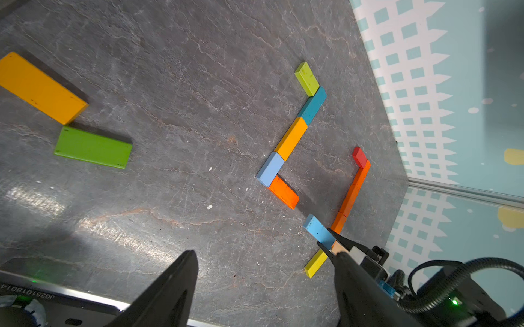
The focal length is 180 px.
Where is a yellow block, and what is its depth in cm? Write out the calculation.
Pixel: (295, 132)
Opposite edges: (280, 155), (303, 119)
Apparent size = sqrt((303 - 280)^2 + (155 - 119)^2) = 43 px
True size ≈ 8.9 cm
Distance = focal length * true size / apparent size = 180 * 8.9 / 43 = 37.3 cm
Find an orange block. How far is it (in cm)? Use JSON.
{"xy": [279, 187], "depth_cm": 36.6}
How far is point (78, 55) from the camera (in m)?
0.197
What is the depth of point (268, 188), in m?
0.366
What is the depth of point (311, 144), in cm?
42.9
